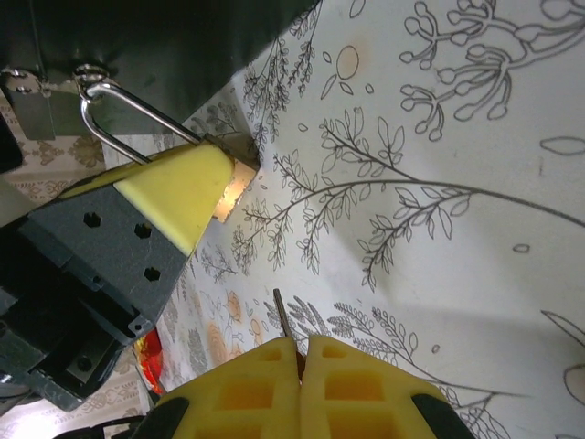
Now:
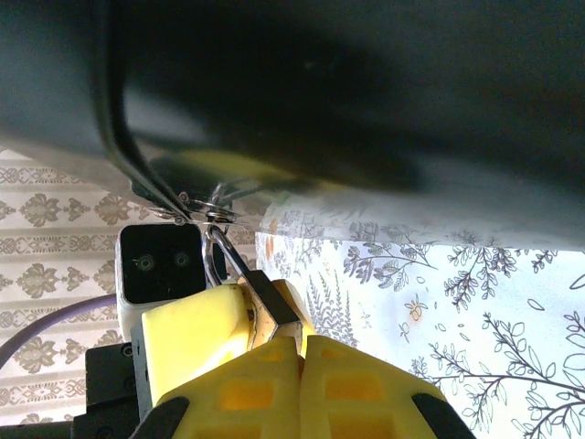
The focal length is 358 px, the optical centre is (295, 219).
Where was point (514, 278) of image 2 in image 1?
[288, 110]
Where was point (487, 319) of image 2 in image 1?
[276, 160]
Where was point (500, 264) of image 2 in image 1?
[279, 102]
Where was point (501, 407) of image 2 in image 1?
[290, 236]
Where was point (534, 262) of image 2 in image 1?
[299, 88]
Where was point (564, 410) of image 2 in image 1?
[323, 211]
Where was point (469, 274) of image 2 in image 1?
[261, 124]
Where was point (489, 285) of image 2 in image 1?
[274, 127]
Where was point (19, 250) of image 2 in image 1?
out of view
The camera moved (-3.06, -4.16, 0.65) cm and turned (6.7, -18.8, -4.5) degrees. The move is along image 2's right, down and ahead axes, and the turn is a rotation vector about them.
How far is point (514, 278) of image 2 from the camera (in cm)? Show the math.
Match in image 1: (288, 110)
Lens distortion: small
Without the rotation = (288, 110) rotated by (-6.7, 18.8, 4.5) degrees = (415, 155)
Shift in y = 155 − 278 = -123 px
Pixels from centre = 155 − 219 = -64 px
Depth = (focal length × move down − pixels from centre × move ahead) / shift = (358 × (-4.16) − (-64) × 0.65) / (-123) = (-1489.28 − (-41.6)) / (-123) = -1447.68 / (-123) = 11.8 cm
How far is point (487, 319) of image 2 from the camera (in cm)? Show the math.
Match in image 1: (276, 160)
Lens distortion: small
Without the rotation = (276, 160) rotated by (-6.7, 18.8, 4.5) degrees = (399, 205)
Shift in y = 205 − 319 = -114 px
Pixels from centre = 205 − 219 = -14 px
Depth = (focal length × move down − pixels from centre × move ahead) / shift = (358 × (-4.16) − (-14) × 0.65) / (-114) = (-1489.28 − (-9.1)) / (-114) = -1480.18 / (-114) = 13.0 cm
